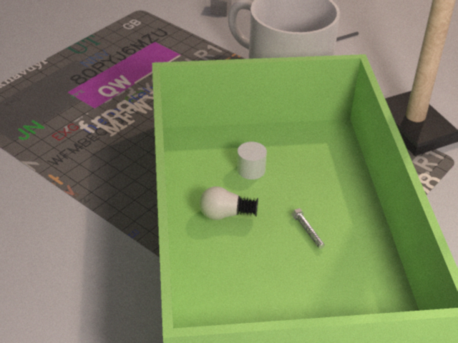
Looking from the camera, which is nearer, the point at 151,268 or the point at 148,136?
the point at 151,268

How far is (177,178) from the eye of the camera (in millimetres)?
655

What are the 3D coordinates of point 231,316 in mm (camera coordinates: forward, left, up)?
(544, -2, -109)

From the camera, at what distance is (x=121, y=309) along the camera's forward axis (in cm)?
55.1

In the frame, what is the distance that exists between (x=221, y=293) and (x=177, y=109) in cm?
20.9

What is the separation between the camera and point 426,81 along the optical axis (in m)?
0.672

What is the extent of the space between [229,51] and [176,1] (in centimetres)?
13.1

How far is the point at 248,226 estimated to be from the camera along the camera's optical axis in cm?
61.2

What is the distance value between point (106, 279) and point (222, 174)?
0.494ft

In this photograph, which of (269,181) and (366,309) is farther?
(269,181)

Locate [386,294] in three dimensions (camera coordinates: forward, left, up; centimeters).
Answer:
(56.2, -12.2, -9.6)

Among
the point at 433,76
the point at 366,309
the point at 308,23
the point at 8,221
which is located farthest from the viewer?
the point at 308,23

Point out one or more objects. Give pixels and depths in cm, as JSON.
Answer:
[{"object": "bulb", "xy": [225, 204], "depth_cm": 60.1}]

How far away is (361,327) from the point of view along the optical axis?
1.501 feet

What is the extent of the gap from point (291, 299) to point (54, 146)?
0.280 meters

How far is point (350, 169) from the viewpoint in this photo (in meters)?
0.668

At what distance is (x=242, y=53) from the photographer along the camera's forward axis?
81.3 cm

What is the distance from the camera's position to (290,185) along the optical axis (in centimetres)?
65.1
